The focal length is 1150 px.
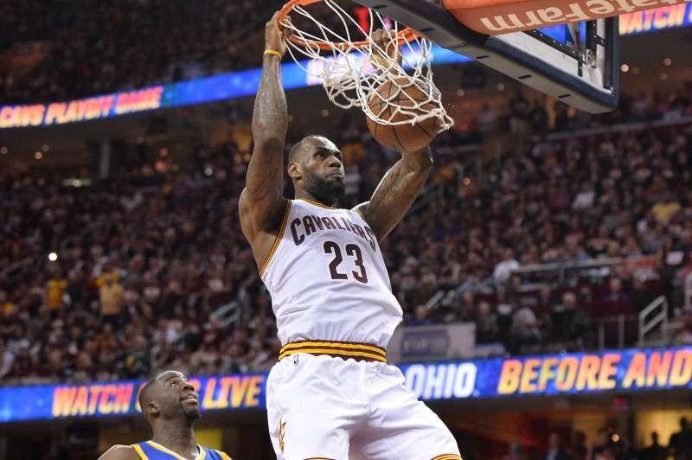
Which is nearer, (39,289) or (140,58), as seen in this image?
(39,289)

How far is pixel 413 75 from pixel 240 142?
64.8 feet

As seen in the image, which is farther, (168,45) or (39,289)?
(168,45)

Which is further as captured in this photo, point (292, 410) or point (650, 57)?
point (650, 57)

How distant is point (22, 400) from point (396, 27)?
1233 cm

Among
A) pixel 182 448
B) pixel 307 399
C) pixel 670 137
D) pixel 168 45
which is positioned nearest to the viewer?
pixel 307 399

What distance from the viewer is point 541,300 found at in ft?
43.8

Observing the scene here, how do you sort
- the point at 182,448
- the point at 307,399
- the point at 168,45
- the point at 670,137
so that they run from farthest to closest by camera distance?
the point at 168,45 > the point at 670,137 > the point at 182,448 > the point at 307,399

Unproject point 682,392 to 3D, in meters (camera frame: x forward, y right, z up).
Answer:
(12.87, 3.77, -1.82)

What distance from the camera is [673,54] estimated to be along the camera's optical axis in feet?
64.0

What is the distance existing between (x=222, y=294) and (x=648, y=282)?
257 inches

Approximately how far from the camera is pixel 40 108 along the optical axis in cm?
2370

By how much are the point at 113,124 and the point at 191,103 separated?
2.78 meters

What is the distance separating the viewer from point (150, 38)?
24.6 metres

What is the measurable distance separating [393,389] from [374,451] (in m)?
0.25

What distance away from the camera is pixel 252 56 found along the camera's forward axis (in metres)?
23.2

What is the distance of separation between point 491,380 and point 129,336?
577cm

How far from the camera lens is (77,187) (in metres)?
23.4

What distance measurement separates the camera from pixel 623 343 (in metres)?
12.5

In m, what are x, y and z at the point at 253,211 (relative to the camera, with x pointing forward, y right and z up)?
(4.59, -0.37, 0.07)

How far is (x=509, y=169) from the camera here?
698 inches

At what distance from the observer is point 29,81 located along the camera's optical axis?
988 inches

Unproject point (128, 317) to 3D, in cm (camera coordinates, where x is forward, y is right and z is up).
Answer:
(1689, -320, -129)
